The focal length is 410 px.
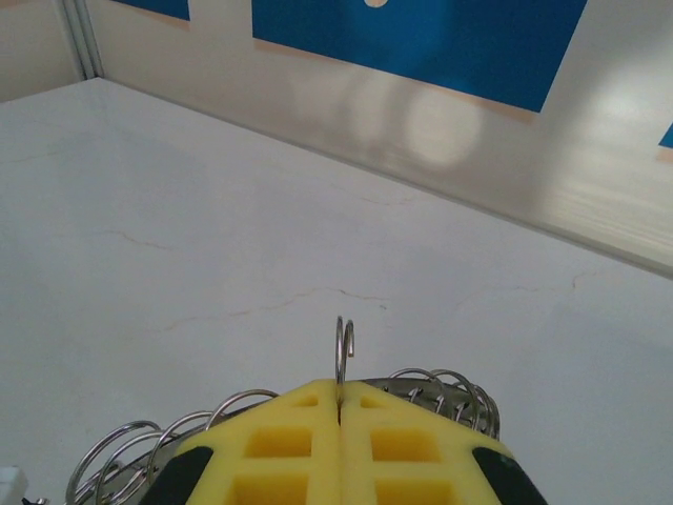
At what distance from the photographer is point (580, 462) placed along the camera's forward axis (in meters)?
0.298

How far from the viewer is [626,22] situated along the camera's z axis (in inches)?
15.76

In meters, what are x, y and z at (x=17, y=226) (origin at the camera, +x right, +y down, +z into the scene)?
(-0.336, -0.027, 0.434)

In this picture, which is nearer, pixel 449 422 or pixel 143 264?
pixel 449 422

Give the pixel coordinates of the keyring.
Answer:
(447,387)

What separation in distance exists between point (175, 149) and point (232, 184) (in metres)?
0.126

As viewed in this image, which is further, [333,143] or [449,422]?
[333,143]

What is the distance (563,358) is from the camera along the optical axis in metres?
0.368

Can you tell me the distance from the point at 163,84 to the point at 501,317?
700 mm

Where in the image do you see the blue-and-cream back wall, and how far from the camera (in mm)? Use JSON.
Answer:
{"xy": [442, 42], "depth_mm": 489}

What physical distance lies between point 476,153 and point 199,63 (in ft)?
1.559

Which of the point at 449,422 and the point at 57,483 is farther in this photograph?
the point at 57,483

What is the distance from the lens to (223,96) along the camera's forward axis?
696mm

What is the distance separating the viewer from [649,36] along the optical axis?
0.398m

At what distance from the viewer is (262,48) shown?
24.06 inches

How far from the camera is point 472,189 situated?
566 millimetres

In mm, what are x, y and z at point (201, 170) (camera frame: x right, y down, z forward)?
(-177, -109, 551)

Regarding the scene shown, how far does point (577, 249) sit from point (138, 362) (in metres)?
0.486

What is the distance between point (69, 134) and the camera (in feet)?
1.961
